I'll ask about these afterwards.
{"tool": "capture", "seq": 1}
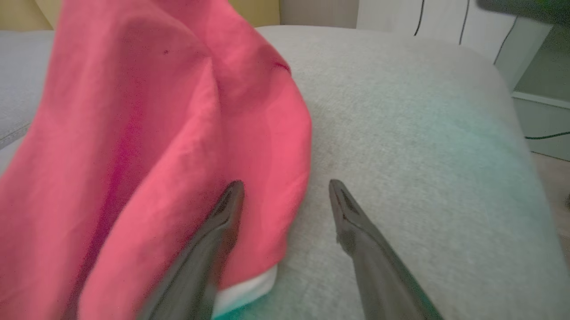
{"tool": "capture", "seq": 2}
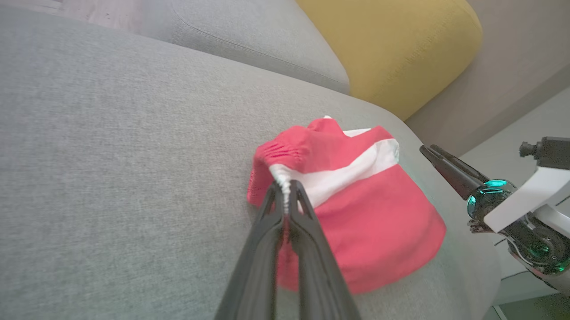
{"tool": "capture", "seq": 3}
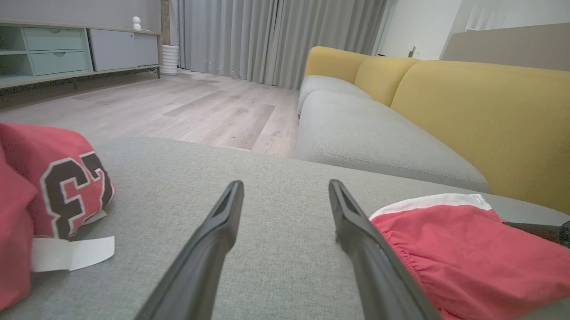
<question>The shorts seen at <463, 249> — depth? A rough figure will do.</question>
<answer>0.22 metres or so.</answer>
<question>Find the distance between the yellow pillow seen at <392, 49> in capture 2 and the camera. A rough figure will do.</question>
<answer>0.65 metres.</answer>
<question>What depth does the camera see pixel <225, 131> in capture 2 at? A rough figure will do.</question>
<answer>Depth: 0.22 metres.</answer>
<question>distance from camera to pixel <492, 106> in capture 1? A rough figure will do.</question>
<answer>Somewhere near 0.18 metres.</answer>
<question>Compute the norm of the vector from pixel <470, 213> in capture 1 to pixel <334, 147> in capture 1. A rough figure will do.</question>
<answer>The distance is about 0.09 metres.</answer>
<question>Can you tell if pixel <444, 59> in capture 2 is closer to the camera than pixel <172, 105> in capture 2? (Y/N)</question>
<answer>N</answer>
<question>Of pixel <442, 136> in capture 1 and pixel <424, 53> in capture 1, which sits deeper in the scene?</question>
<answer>Pixel <424, 53> in capture 1 sits farther back.</answer>
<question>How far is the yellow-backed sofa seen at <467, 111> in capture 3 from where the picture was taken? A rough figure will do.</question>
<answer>It's 0.83 metres away.</answer>
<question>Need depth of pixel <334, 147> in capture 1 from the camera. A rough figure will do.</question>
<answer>It's roughly 0.15 metres from the lens.</answer>
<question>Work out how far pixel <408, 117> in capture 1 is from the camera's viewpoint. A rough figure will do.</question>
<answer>Its depth is about 0.17 metres.</answer>
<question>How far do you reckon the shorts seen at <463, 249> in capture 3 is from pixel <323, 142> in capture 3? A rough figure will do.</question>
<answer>Close to 0.47 metres.</answer>
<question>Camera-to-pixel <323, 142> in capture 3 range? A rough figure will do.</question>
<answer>Somewhere near 0.66 metres.</answer>
